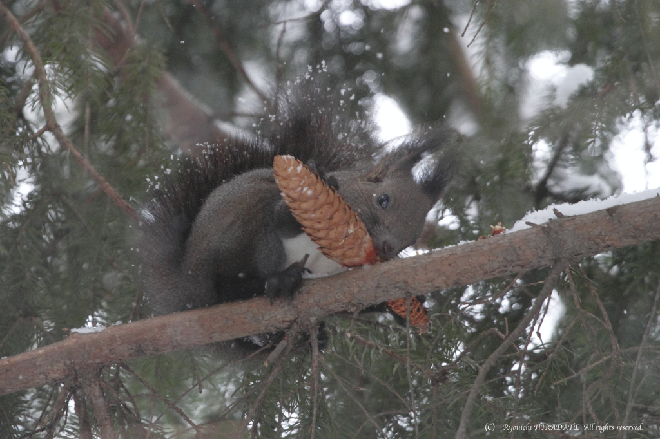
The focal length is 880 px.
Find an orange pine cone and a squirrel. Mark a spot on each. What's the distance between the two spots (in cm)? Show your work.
Orange pine cone: at (333, 224), depth ~ 47.3 cm
Squirrel: at (252, 218), depth ~ 54.9 cm
Difference in the image plane ~ 5.1 cm
Depth difference = 54.9 - 47.3 = 7.6 cm
Total distance = sqrt(difference in the image plane**2 + depth difference**2) = sqrt(5.1**2 + 7.6**2) = 9.2 cm
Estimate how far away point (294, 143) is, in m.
0.600
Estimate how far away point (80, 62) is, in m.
0.549
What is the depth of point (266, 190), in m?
0.562
